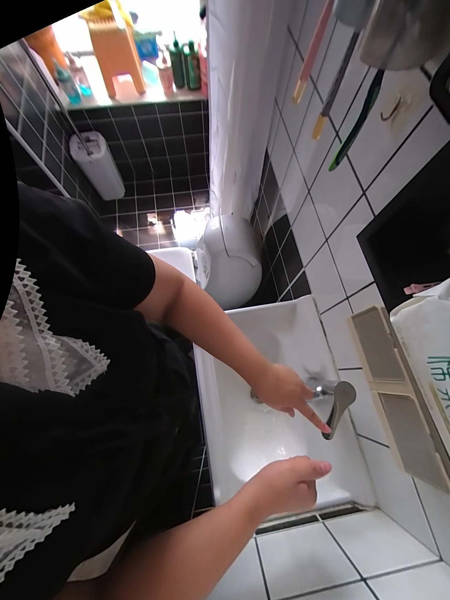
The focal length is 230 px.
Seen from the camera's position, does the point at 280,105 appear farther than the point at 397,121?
Yes

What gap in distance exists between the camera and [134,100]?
4.592 feet

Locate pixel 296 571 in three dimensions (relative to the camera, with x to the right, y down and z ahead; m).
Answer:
(0.122, 0.462, 0.386)

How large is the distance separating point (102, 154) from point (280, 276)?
4.602 feet

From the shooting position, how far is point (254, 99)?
2.402 ft

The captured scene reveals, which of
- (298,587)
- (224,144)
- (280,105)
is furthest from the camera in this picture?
(224,144)

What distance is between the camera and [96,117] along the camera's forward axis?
55.83 inches

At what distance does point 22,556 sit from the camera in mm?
167

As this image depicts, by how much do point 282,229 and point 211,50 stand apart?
0.621 metres

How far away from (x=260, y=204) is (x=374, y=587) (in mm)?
1146

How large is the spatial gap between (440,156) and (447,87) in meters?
0.081

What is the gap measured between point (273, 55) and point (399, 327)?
0.671 meters

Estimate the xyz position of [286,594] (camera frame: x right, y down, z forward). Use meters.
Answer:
(0.096, 0.456, 0.351)

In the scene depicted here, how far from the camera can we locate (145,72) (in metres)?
1.343

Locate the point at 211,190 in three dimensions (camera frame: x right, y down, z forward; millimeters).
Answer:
(-64, -505, 1044)

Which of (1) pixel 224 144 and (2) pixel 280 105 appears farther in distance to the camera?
(1) pixel 224 144

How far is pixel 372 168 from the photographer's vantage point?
367 millimetres

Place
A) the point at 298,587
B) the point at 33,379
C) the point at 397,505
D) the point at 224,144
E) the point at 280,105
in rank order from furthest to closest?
the point at 224,144 > the point at 280,105 > the point at 397,505 > the point at 298,587 > the point at 33,379

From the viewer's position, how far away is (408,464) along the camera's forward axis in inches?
13.47

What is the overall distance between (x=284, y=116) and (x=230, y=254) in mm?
460

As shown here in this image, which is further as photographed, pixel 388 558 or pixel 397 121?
pixel 388 558

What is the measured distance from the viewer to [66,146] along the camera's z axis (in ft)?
4.621

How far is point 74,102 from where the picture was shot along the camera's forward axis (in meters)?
1.311
